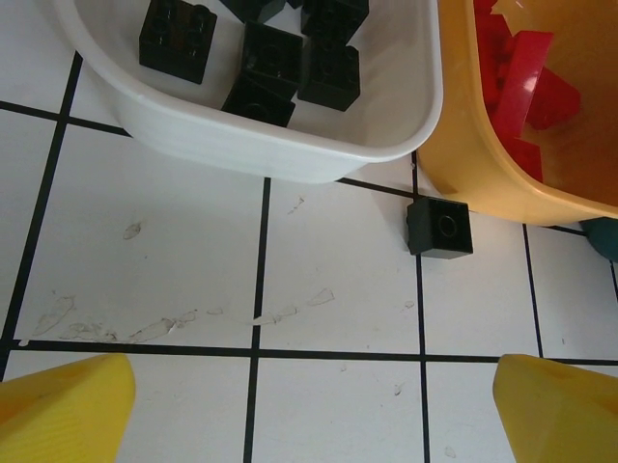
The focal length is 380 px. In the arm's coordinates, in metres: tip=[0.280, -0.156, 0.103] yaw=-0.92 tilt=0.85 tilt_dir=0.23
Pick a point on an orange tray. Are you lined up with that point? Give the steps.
Orange tray: at (483, 183)
Where the gripper would land if lowered straight down: (224, 362)
Gap right in the picture ≈ 0.130 m
Gap up in the picture ≈ 0.095 m
Picture right, in the arm's axes = (cos(yaw), sin(yaw)) = (cos(-0.92), sin(-0.92)) = (0.606, -0.796)
Picture up, in the arm's axes = (-sin(yaw), cos(yaw)) = (0.796, 0.606)
Move = gap right × picture right + gap up × picture up = 0.130 × (0.606, -0.796) + 0.095 × (0.796, 0.606) = (0.154, -0.046) m
New position = tip + move = (0.280, -0.156) + (0.154, -0.046) = (0.434, -0.202) m
Distance to move = √(0.154² + (-0.046)²) = 0.161 m
Lined up (within 0.02 m)? 0.161 ≥ 0.02, so no
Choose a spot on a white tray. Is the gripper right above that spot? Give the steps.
White tray: at (240, 145)
Where the gripper would land if lowered straight down: (224, 362)
Gap right in the picture ≈ -0.009 m (as if seen from straight overhead; perspective puts the point's pixel right of the landing spot)
Gap up in the picture ≈ 0.085 m
Picture right, in the arm's axes = (cos(yaw), sin(yaw)) = (cos(-0.92), sin(-0.92)) = (0.606, -0.796)
Picture up, in the arm's axes = (-sin(yaw), cos(yaw)) = (0.796, 0.606)
Move = gap right × picture right + gap up × picture up = -0.009 × (0.606, -0.796) + 0.085 × (0.796, 0.606) = (0.062, 0.059) m
New position = tip + move = (0.280, -0.156) + (0.062, 0.059) = (0.342, -0.097) m
Distance to move = √(0.062² + 0.059²) = 0.086 m
Lined up (within 0.02 m)? 0.086 ≥ 0.02, so no
